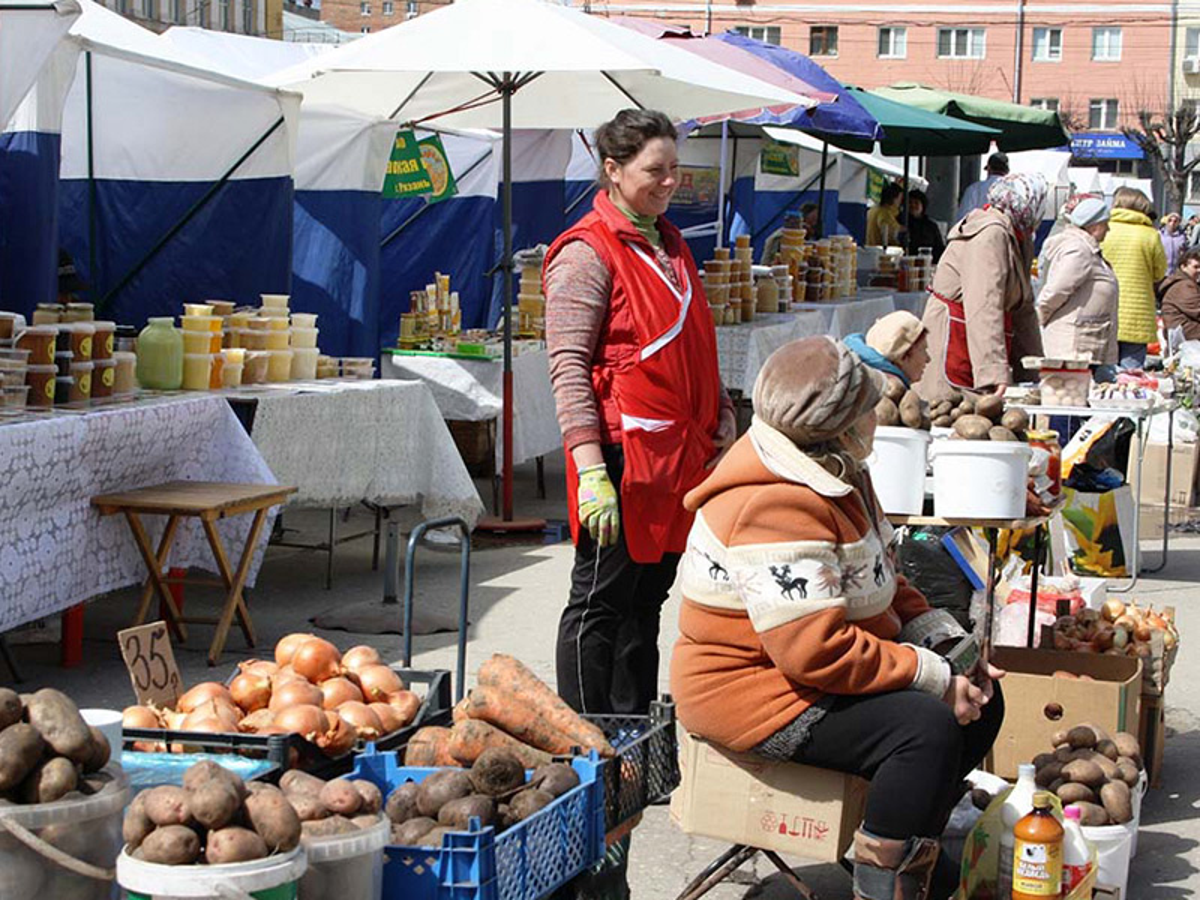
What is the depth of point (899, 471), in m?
5.102
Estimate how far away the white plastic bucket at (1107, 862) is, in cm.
454.7
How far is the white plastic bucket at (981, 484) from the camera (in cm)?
502.3
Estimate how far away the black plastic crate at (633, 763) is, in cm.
392.7
